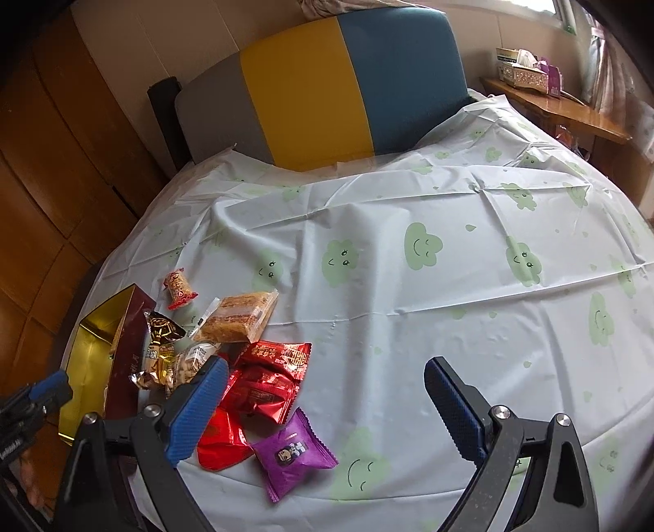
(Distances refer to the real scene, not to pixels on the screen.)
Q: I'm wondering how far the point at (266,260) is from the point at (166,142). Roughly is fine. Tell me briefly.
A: Roughly 110 centimetres in a straight line.
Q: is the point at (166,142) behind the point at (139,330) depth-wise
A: Yep.
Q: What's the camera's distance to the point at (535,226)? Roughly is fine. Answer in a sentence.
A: It's roughly 22 centimetres from the lens.
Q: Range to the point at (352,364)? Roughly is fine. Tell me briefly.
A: Somewhere near 21 centimetres.
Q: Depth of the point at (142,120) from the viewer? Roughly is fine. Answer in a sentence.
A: It's roughly 91 centimetres from the lens.
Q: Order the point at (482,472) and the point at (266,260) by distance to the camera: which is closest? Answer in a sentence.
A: The point at (482,472) is nearer.
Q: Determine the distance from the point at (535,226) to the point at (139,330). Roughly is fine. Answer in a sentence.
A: I'd say 56 centimetres.
